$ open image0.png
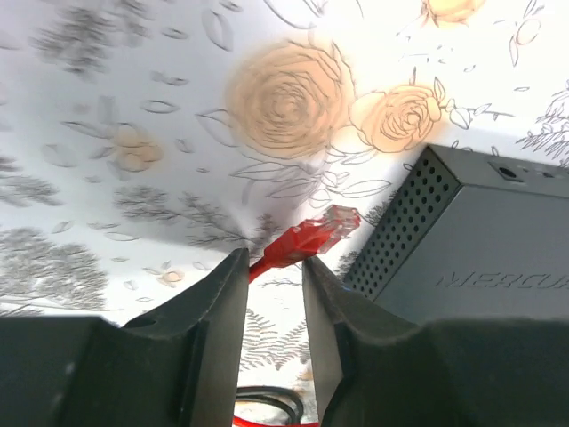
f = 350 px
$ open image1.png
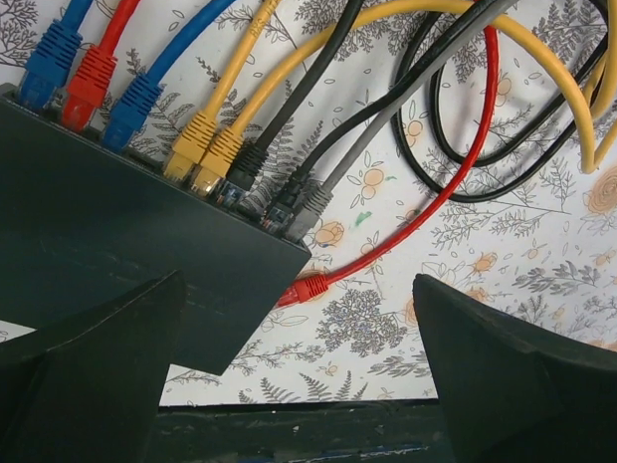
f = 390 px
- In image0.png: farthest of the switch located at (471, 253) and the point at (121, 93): The switch located at (471, 253)
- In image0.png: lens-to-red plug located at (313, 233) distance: 5 inches
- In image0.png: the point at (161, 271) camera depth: 6 inches
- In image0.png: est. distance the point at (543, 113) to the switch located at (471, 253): 2 inches
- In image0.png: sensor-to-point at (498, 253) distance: 6 inches
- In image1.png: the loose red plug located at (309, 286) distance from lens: 10 inches
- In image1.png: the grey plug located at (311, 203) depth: 8 inches
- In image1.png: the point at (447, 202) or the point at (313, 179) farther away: The point at (447, 202)
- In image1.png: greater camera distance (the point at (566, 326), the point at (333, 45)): The point at (566, 326)
